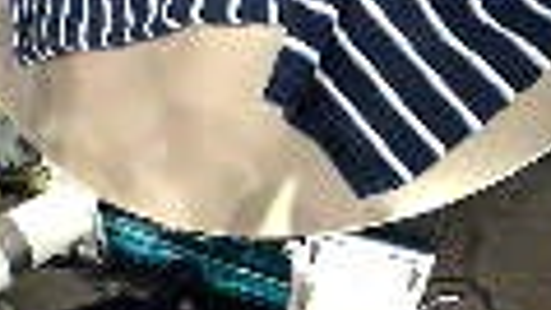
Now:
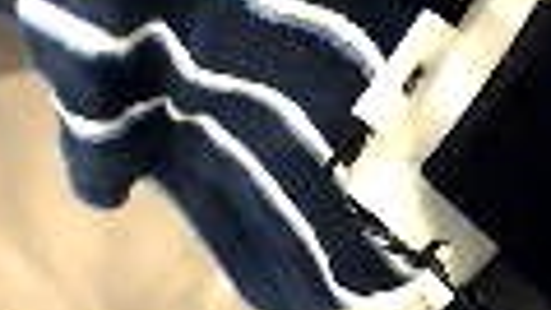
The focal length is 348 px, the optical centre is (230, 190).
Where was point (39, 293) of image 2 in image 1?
[188, 151]
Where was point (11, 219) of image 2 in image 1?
[173, 88]
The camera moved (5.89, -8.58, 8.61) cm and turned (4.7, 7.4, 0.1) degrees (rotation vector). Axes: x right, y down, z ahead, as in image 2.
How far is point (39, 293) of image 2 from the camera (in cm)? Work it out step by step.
Same point in image 1: (188, 151)
Lens distortion: too large to triangulate
Estimated depth ≈ 23.1 cm
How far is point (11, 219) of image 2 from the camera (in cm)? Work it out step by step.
Same point in image 1: (173, 88)
Lens distortion: too large to triangulate
Estimated depth ≈ 21.3 cm
